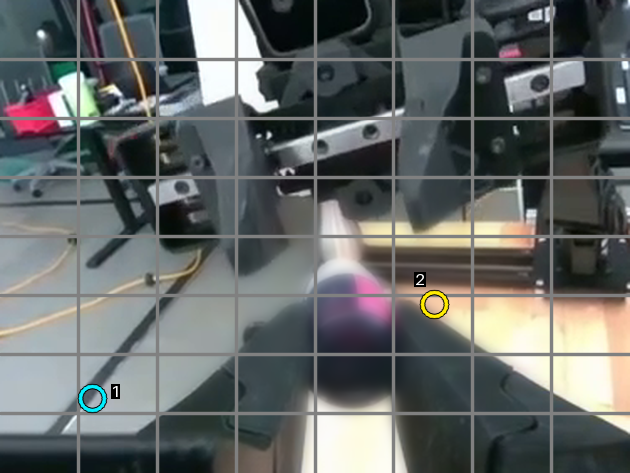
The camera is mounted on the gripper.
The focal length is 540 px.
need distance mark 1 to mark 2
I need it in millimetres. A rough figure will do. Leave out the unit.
1811

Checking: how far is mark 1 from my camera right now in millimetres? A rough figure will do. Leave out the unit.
2141

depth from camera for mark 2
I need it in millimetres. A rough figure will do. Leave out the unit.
777

